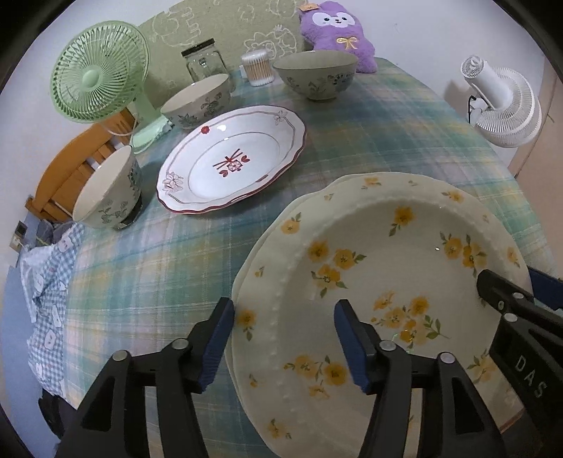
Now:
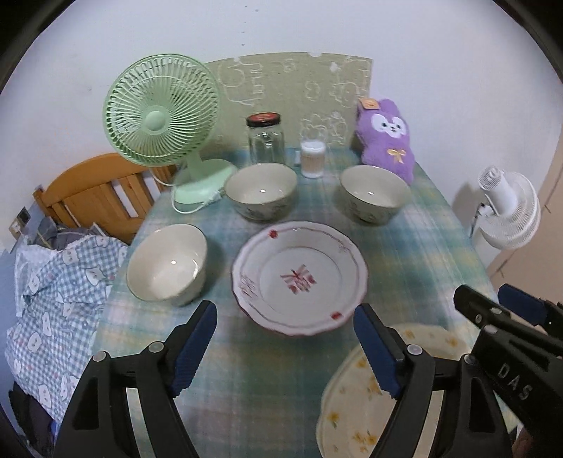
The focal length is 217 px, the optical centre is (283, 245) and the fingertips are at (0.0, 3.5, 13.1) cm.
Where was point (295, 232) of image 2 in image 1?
[228, 122]
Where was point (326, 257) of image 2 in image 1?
[263, 135]
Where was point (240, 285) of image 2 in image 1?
[164, 181]
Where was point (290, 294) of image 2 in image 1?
[220, 177]
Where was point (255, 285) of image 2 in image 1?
[183, 180]
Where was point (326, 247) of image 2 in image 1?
[262, 125]
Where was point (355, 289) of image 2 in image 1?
[290, 148]
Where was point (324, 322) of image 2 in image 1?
[245, 188]
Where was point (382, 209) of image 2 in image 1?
[320, 72]
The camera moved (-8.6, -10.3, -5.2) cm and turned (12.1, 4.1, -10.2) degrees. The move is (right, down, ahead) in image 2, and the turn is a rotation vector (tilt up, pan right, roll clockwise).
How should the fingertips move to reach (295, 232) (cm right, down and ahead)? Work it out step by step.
Match in image 1: (228, 122)
Lens distortion: too large to triangulate
Depth ≈ 32.9 cm
Right of the camera = (x - centre x) * depth / focal length = (295 - 283) * 32.9 / 217 = 1.8 cm
Down from the camera = (y - centre y) * depth / focal length = (232 - 245) * 32.9 / 217 = -2.0 cm
From the fingertips = (right, down, depth) - fingertips = (1.8, -2.0, 32.9) - (0.0, 3.5, 13.1) = (1.8, -5.5, 19.8) cm
Would the fingertips close on that exact spot? no
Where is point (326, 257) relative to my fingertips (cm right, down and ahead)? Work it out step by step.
Match in image 1: (263, 135)
Lens distortion: too large to triangulate
Depth ≈ 31.6 cm
Right of the camera = (x - centre x) * depth / focal length = (326 - 283) * 31.6 / 217 = 6.3 cm
Down from the camera = (y - centre y) * depth / focal length = (257 - 245) * 31.6 / 217 = 1.7 cm
From the fingertips = (right, down, depth) - fingertips = (6.3, 1.7, 31.6) - (0.0, 3.5, 13.1) = (6.3, -1.8, 18.5) cm
Would the fingertips close on that exact spot? no
